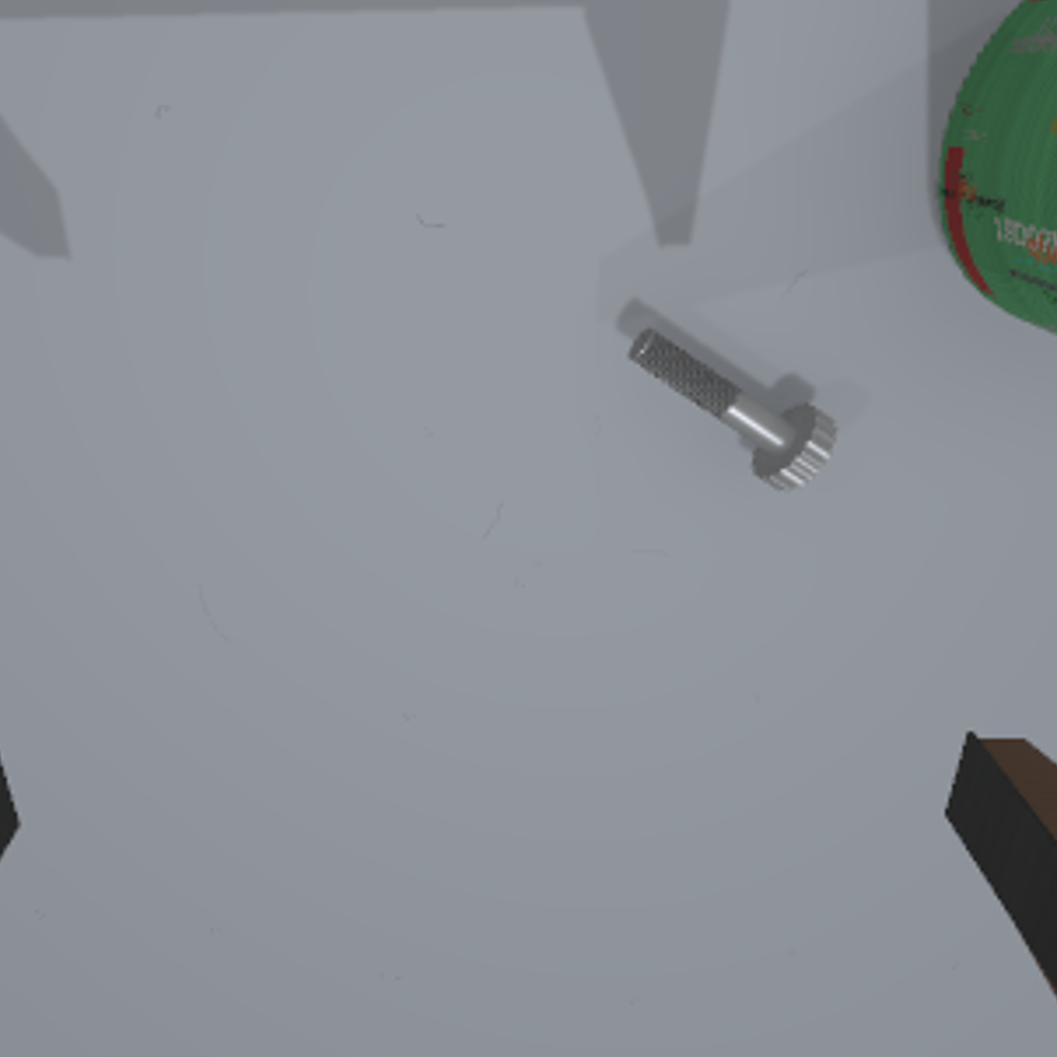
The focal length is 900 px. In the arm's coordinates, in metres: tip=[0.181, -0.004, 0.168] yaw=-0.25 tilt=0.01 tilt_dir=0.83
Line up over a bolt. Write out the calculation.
Bolt: at (778, 439)
Going straight down, the gripper lands at: (472, 432)
Gap right in the picture ≈ 0.065 m
Gap up in the picture ≈ 0.002 m
Picture right, in the arm's axes = (cos(yaw), sin(yaw)) = (cos(-0.25), sin(-0.25)) = (0.969, -0.247)
Picture up, in the arm's axes = (-sin(yaw), cos(yaw)) = (0.247, 0.969)
Move = gap right × picture right + gap up × picture up = 0.065 × (0.969, -0.247) + 0.002 × (0.247, 0.969) = (0.063, -0.014) m
Goal = tip + move = (0.181, -0.004) + (0.063, -0.014) = (0.244, -0.018) m
Length of the move = √(0.063² + (-0.014)²) = 0.065 m
Lined up before the move (within 0.02 m)? 0.065 ≥ 0.02, so no
